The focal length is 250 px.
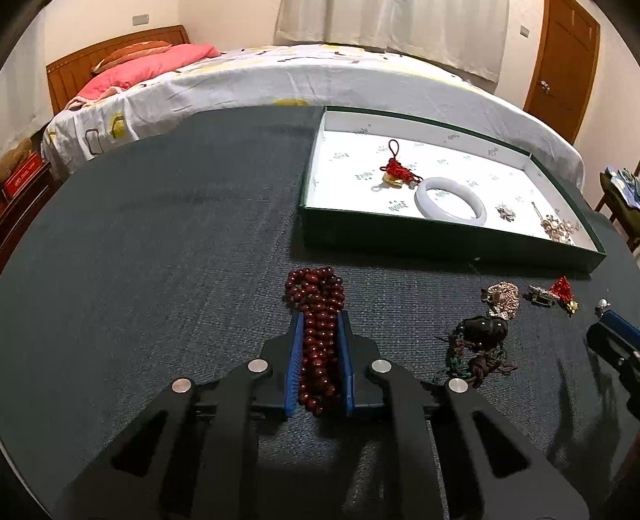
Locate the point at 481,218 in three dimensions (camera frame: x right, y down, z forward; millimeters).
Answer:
(138, -35, 180)

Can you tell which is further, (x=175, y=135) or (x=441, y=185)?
(x=175, y=135)

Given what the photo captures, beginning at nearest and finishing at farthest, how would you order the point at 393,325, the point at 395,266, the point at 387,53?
the point at 393,325, the point at 395,266, the point at 387,53

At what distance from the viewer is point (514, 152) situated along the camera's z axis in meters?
0.26

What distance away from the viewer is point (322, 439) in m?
0.09

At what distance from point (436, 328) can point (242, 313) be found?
110mm

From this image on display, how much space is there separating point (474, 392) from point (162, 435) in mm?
91

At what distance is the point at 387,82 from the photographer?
15.58 inches

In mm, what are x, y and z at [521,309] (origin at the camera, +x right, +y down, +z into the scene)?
(146, 36, 135)

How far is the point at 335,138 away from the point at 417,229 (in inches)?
7.44

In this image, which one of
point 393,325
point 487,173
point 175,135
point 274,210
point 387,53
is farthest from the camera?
point 387,53

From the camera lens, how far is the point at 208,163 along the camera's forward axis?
0.23m

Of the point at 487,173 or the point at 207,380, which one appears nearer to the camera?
the point at 207,380

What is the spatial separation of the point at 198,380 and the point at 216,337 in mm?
26

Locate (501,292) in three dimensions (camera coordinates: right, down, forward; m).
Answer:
(0.122, 0.022, 0.134)

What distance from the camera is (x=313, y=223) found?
0.14m

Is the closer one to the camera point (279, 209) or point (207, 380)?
point (207, 380)

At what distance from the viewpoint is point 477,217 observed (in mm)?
190

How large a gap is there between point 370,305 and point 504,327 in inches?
3.35

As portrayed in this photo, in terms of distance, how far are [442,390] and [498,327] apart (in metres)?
0.08

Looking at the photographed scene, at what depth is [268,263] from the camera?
0.505 feet

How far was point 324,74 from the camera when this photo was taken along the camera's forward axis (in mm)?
407

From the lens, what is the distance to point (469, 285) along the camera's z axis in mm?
147
